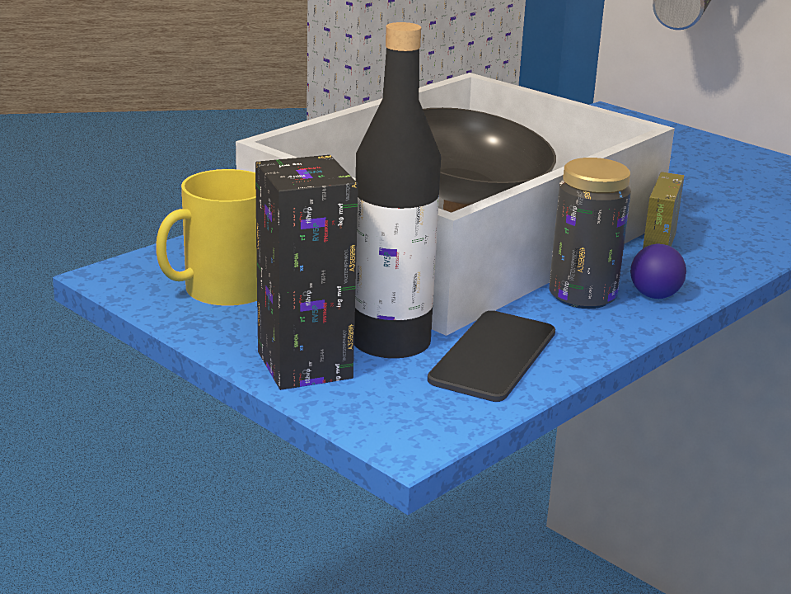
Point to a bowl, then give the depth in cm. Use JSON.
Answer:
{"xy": [484, 153], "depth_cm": 145.9}

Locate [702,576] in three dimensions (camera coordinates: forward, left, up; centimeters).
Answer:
(204.5, -50.9, -46.2)

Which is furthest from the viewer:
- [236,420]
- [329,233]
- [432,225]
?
[236,420]

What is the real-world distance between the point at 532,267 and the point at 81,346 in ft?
5.83

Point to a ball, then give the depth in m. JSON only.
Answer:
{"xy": [658, 271], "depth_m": 1.249}

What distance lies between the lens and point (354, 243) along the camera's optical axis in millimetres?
1052

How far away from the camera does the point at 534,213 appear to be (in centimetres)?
124.2

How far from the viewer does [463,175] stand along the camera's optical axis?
1.43m

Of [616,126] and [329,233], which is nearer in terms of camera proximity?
[329,233]

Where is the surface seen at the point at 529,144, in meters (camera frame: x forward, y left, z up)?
(1.438, -0.156, 0.177)

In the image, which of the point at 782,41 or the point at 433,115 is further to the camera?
the point at 782,41

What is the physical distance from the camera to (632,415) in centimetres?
204.9

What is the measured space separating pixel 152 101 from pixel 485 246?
337.4 cm

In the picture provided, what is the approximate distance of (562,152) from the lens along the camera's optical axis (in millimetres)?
1511

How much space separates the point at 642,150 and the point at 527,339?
31.9 centimetres

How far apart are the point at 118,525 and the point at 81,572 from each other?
0.14 meters

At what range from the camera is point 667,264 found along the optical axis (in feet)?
4.10

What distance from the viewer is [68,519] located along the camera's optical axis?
223.9 centimetres

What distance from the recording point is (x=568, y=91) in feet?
11.18
